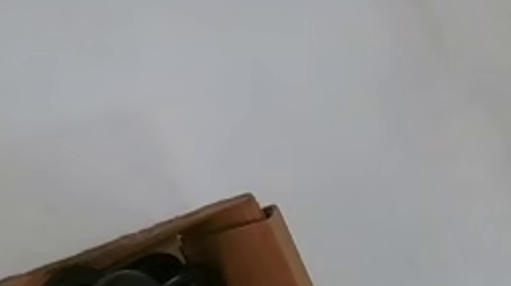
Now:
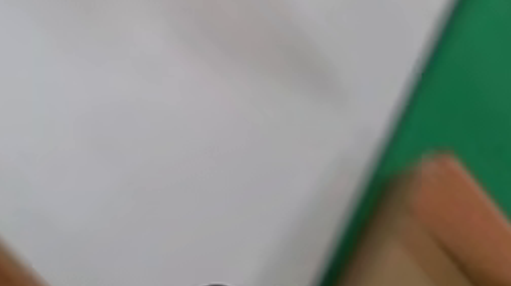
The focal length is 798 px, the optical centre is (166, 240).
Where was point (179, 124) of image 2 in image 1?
[482, 258]
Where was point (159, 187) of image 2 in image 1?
out of view
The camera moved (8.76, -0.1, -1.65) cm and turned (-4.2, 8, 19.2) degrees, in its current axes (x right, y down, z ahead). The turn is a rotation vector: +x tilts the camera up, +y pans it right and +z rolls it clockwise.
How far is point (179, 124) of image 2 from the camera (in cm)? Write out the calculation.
In image 1: (482, 258)
Lens distortion: small
Corrected for the turn = (482, 258) rotated by (4.2, -8, -19.2) degrees = (342, 118)
Disparity in x = 342 - 179 = 163 px
Pixels from centre = 342 - 166 = 176 px
Depth = (focal length * move right - pixels from centre * move ahead) / disparity = (798 * 8.76 - 176 * (-1.65)) / 163 = (6990.48 - (-290.4)) / 163 = 7280.88 / 163 = 44.7 cm
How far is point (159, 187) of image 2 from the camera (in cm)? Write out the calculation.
In image 1: out of view, so can't triangulate
Depth by eye: about 41.9 cm
